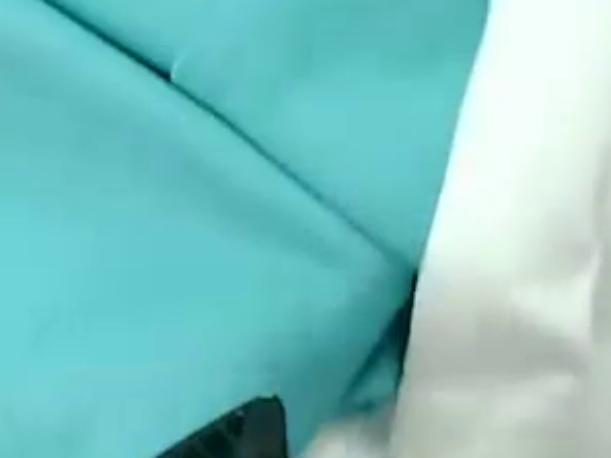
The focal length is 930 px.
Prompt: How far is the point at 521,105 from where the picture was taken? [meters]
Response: Roughly 0.125 meters

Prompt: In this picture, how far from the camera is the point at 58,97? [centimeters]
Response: Roughly 14.0 centimeters

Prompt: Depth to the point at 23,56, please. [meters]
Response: Roughly 0.139 meters

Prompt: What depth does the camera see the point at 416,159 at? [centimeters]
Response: Roughly 13.3 centimeters

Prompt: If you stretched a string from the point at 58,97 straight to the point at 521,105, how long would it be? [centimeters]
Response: Roughly 6.7 centimeters

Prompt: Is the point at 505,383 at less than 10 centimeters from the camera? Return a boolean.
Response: False

